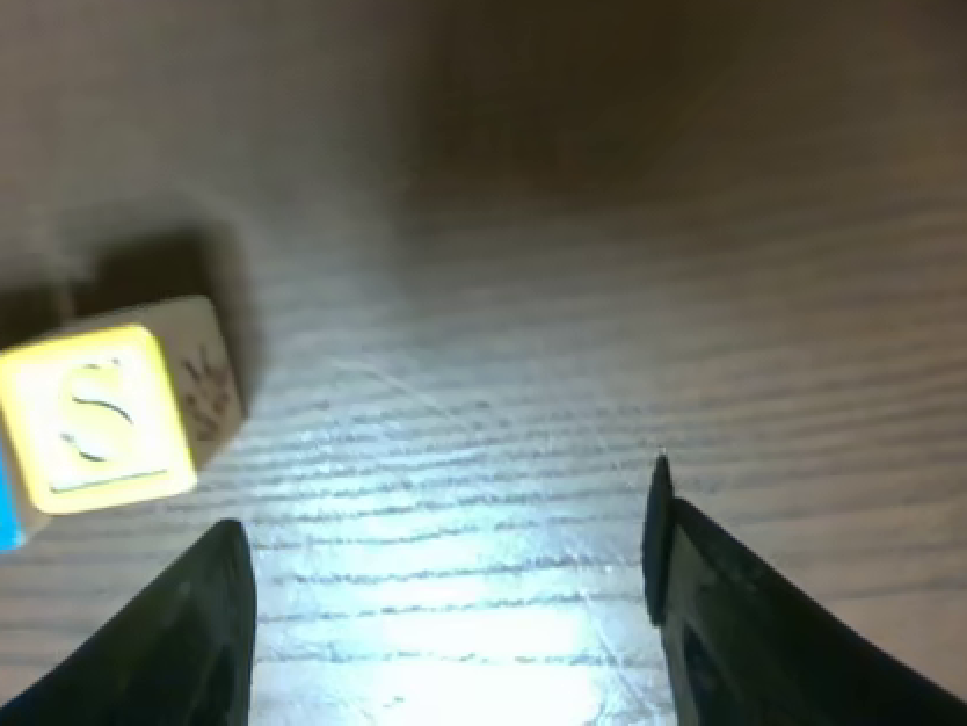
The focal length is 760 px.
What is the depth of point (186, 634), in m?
0.072
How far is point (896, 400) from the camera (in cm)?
15.1
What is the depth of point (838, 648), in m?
0.060
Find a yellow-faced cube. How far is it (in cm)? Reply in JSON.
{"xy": [84, 393], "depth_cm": 12.9}
